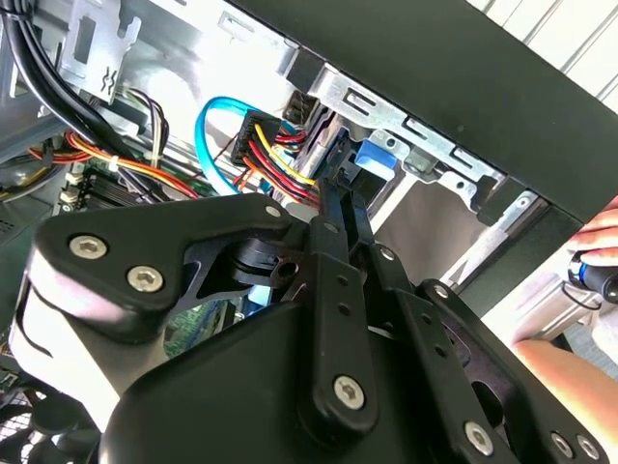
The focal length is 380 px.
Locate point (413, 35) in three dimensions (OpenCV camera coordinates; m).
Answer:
(0.033, -0.060, 0.118)

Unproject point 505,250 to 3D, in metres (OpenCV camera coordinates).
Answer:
(0.083, 0.009, 0.159)

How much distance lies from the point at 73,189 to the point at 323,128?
22.7 cm

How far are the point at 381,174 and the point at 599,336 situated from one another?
2.095 ft

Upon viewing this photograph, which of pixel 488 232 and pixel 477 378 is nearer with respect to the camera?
pixel 477 378

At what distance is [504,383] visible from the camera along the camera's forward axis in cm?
9.3

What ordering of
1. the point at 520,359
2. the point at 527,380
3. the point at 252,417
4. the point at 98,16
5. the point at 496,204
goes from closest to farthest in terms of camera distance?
the point at 252,417 → the point at 527,380 → the point at 496,204 → the point at 98,16 → the point at 520,359

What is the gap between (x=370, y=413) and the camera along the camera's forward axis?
0.063 m

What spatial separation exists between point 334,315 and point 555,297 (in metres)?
0.405

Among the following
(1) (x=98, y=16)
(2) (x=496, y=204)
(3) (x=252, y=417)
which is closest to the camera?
(3) (x=252, y=417)

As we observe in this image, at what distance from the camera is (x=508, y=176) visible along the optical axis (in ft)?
0.469

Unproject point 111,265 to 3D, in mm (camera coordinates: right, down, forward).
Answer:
(-36, 7, 70)

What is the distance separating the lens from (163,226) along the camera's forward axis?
0.280 ft

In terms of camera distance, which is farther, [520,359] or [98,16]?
[520,359]

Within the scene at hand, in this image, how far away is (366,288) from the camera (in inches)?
4.62

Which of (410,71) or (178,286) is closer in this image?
(178,286)

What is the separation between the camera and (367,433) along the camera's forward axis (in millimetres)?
62

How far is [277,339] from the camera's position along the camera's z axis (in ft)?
0.257

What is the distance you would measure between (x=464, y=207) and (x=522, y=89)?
3.37 inches

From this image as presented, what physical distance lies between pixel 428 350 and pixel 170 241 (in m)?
0.061

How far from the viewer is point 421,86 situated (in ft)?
0.411

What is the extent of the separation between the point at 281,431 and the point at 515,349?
0.447 meters

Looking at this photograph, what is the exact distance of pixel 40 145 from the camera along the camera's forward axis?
27.0cm
